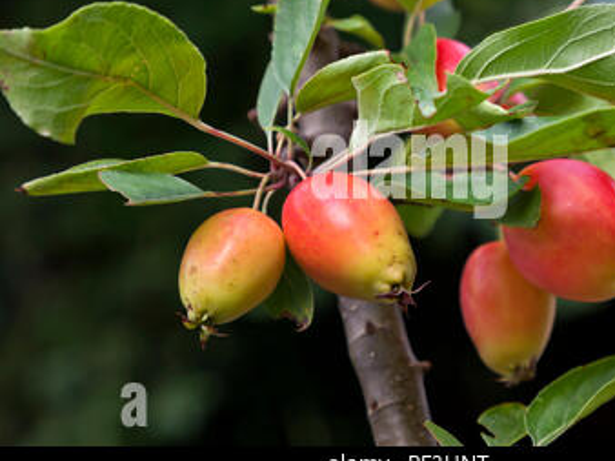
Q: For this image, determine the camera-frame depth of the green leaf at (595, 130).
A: 30.0 centimeters
